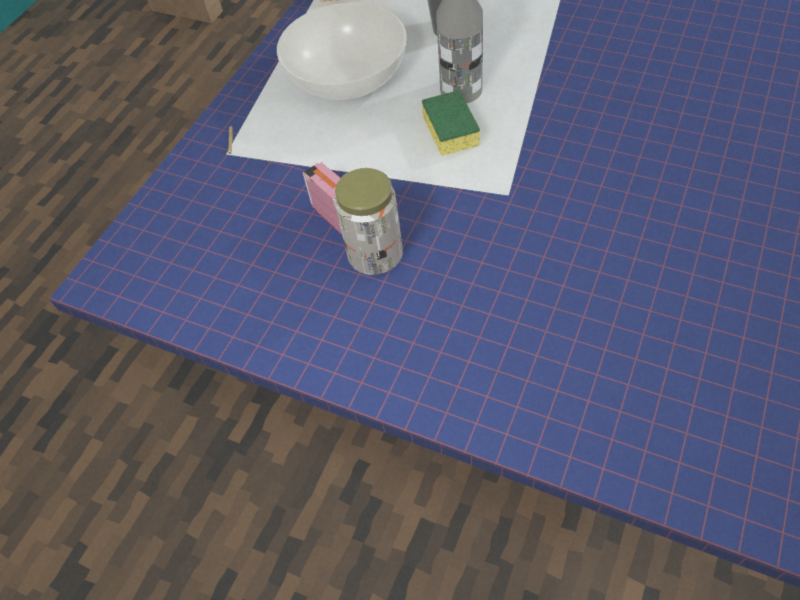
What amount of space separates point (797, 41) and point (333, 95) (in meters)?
0.702

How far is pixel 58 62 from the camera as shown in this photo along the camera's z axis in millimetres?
2689

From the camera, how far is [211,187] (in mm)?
1031

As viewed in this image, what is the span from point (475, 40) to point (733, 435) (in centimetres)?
60.4

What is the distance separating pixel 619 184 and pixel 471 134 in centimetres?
21.1

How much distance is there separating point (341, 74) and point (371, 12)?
10.7 cm

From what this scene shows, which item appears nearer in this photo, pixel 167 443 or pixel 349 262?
pixel 349 262

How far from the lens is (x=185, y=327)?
89.7cm

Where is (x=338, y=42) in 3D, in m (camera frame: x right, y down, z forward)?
(-0.098, -0.411, 1.165)

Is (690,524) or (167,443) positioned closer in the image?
(690,524)

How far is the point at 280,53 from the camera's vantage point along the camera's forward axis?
1092 millimetres

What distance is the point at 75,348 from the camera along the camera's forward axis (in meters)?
1.953

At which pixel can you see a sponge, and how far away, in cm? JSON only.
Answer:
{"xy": [450, 122], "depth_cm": 101.5}

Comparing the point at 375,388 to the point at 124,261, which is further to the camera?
the point at 124,261

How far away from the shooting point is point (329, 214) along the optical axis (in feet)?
3.120

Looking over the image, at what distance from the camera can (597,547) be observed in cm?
154.5

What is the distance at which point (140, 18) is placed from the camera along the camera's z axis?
2.804m

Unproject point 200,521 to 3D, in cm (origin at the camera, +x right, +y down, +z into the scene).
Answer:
(-45.2, 50.2, 165.2)
